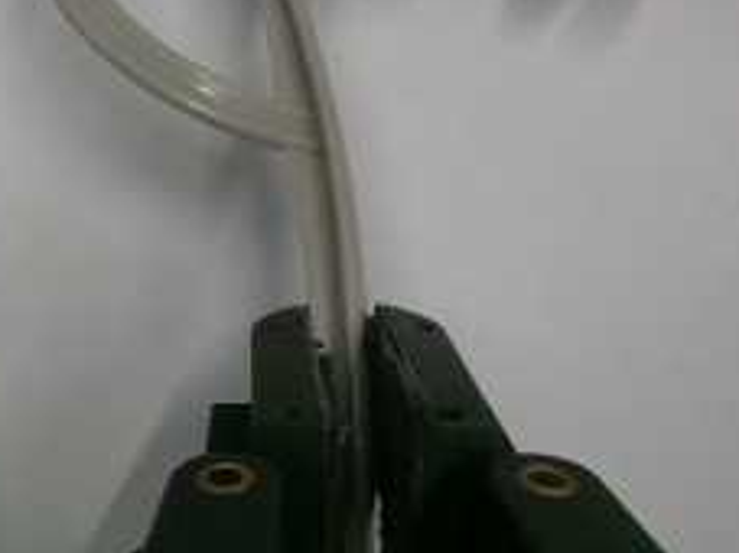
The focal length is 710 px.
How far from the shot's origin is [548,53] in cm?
17.3

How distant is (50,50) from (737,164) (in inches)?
5.98

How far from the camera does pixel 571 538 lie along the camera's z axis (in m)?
0.062

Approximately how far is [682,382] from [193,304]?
0.094 metres

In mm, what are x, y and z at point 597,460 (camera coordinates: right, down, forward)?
(40, 33, 131)

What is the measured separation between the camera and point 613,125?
0.166 metres

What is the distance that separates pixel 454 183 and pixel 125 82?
7.3cm

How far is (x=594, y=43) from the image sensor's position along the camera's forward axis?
17.6 cm

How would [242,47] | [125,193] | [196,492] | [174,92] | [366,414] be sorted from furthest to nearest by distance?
[242,47], [125,193], [174,92], [366,414], [196,492]

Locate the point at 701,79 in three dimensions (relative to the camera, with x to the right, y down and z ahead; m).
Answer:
(0.075, -0.045, 0.175)

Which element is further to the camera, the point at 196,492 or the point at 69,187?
the point at 69,187

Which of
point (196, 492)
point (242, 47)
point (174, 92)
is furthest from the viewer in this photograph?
point (242, 47)

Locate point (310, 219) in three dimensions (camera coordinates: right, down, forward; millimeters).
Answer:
(-9, -9, 109)

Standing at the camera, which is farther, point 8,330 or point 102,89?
point 102,89

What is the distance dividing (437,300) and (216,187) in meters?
0.048

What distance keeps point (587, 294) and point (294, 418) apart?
8.6 cm

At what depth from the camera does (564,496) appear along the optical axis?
0.069m

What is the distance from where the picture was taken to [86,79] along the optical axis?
14.8 centimetres

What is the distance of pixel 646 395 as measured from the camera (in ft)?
0.452

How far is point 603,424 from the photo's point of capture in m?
0.134

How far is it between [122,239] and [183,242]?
0.044ft

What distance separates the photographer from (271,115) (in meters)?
0.117

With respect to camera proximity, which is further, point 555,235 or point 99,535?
point 555,235
